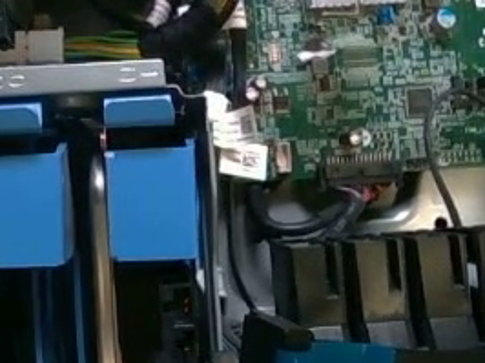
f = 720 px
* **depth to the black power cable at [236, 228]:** 0.318 m.
